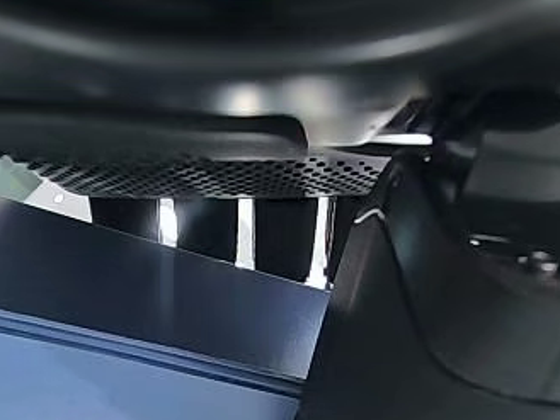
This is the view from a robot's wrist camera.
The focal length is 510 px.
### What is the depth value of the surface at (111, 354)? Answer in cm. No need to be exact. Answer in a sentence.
From the lens, the surface at (111, 354) is about 9 cm away.

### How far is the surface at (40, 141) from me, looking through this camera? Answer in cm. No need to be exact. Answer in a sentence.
In this image, the depth of the surface at (40, 141) is roughly 6 cm.

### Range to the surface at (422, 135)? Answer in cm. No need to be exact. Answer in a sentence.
Measured from the camera, the surface at (422, 135) is 7 cm away.

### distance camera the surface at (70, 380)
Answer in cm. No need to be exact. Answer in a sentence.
The surface at (70, 380) has a depth from the camera of 9 cm.

